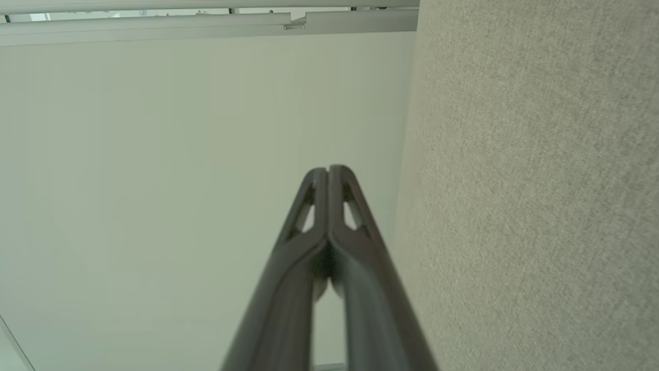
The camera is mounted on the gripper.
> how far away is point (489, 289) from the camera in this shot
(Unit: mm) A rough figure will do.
~263 mm
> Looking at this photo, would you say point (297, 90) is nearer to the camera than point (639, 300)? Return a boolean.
false
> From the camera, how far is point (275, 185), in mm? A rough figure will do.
~858 mm
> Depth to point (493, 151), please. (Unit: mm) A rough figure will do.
~243 mm
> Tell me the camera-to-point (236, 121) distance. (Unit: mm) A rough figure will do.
~766 mm
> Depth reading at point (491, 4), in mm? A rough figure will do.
~231 mm
